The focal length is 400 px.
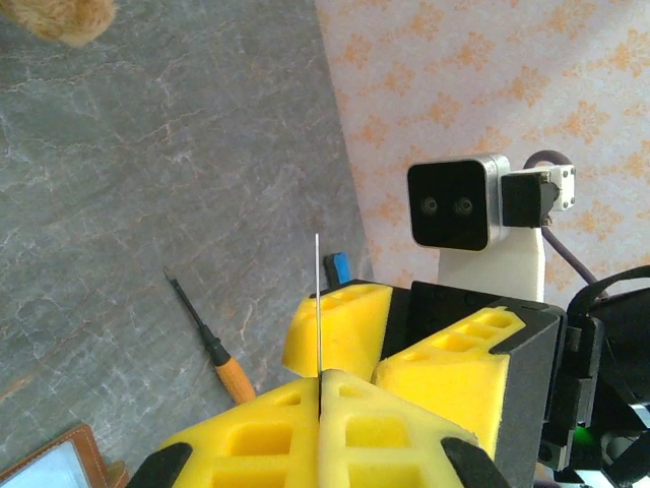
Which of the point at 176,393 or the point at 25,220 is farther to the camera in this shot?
the point at 176,393

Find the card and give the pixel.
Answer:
[317,305]

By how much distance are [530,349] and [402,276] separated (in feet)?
2.08

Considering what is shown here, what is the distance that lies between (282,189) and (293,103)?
13.7 cm

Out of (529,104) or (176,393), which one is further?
(529,104)

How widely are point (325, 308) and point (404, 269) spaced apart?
1.956 ft

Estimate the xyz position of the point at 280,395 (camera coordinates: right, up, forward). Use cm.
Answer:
(-0.8, -2.9, 7.8)

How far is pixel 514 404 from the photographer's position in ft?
0.38

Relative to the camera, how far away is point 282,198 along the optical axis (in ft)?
1.70

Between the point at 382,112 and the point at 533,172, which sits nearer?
the point at 533,172

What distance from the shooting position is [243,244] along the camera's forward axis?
1.472 feet

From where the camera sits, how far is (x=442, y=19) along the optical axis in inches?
24.26

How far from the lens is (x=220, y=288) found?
41.3 centimetres

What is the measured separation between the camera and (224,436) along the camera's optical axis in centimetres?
6.4

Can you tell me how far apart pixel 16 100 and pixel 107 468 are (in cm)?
27.4

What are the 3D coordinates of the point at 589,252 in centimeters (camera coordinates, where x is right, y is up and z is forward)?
(39.8, -1.1, 58.4)

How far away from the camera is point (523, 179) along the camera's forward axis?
0.16 m

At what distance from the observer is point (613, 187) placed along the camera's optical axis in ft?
1.81
